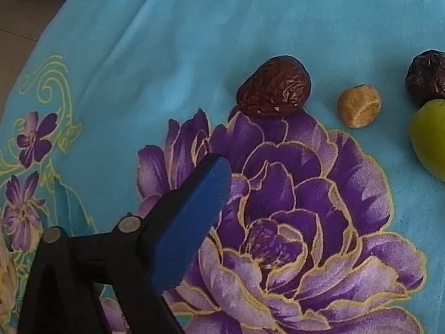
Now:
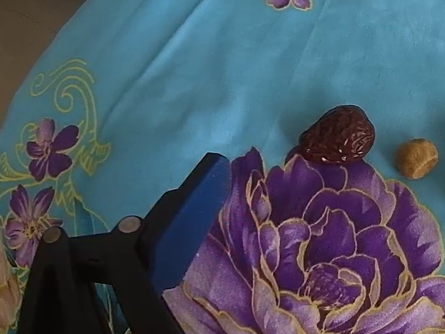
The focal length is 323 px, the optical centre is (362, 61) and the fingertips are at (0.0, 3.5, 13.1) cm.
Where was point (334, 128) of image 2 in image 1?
[264, 78]
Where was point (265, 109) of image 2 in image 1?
[211, 72]
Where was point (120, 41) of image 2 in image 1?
[89, 33]
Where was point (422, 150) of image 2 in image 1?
[359, 95]
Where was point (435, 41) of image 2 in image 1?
out of view
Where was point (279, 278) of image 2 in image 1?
[222, 235]
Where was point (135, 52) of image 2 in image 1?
[102, 40]
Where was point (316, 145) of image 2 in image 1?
[249, 97]
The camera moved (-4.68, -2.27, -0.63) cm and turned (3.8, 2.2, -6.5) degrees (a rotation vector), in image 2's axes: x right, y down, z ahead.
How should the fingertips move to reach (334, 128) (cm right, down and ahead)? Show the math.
In image 1: (264, 78)
Lens distortion: small
With the camera's turn undone = (264, 78) rotated by (-3.8, -2.2, 6.5) degrees = (247, 88)
Parallax in x = 247 - 334 = -87 px
Pixels from centre = 247 - 362 = -115 px
Depth = (focal length * move right - pixels from centre * move ahead) / parallax = (323 * (-4.68) - (-115) * (-0.63)) / (-87) = (-1511.64 - 72.45) / (-87) = -1584.09 / (-87) = 18.2 cm
Right of the camera = (x - centre x) * depth / focal length = (334 - 362) * 18.2 / 323 = -1.6 cm
Down from the camera = (y - centre y) * depth / focal length = (128 - 61) * 18.2 / 323 = 3.8 cm
Offset = (right, down, depth) - fingertips = (-1.6, 3.8, 18.2) - (0.0, 3.5, 13.1) = (-1.6, 0.3, 5.1) cm
Between the fingers? no
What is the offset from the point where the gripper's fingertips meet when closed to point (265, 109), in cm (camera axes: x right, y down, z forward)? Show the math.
In image 1: (211, 72)
Lens distortion: too large to triangulate
Estimated depth ~ 20.1 cm
Right of the camera ~ -6.3 cm
Down from the camera ~ 3.1 cm
Offset = (right, down, depth) - fingertips = (-6.3, 3.1, 20.1) - (0.0, 3.5, 13.1) = (-6.3, -0.4, 7.0) cm
Between the fingers? no
